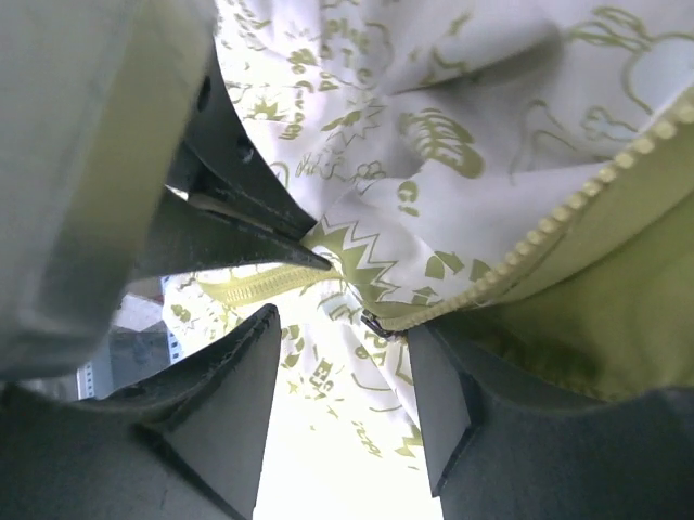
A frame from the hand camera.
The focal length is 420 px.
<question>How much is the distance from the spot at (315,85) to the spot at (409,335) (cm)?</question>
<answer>15.4</answer>
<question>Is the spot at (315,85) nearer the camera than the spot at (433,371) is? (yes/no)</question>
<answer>No.</answer>
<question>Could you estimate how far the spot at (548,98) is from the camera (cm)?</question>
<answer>13.3</answer>
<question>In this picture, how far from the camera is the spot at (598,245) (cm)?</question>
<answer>10.9</answer>
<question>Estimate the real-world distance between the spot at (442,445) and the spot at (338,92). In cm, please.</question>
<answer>18.0</answer>
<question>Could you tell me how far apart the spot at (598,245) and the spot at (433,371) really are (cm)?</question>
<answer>5.4</answer>
